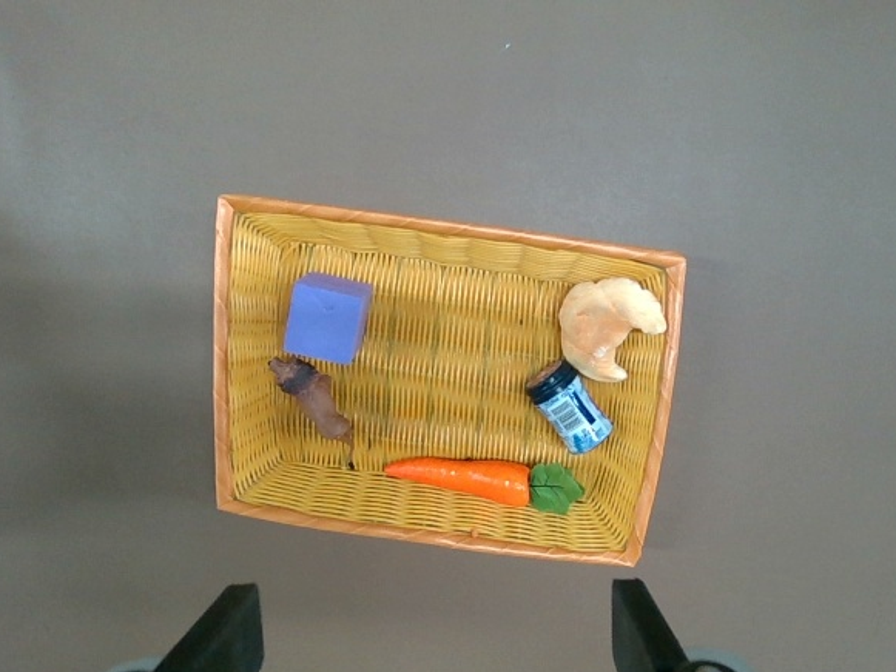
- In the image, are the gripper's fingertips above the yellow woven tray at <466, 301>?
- No.
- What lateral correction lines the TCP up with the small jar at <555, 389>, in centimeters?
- About 8.4 cm to the right.
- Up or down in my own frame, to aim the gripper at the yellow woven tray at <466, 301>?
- It's up.
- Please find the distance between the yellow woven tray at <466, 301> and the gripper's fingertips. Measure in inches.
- It's 16.4 in.
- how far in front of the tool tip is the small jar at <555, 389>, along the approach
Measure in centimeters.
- 37.6 cm more.
